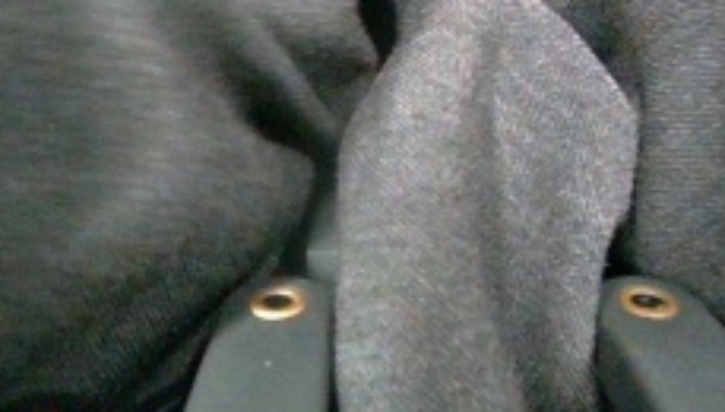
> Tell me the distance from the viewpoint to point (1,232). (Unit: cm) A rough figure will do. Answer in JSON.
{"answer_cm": 7}
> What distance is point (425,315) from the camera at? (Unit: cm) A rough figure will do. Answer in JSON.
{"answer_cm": 7}
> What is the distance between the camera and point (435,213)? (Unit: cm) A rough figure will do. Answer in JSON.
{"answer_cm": 7}
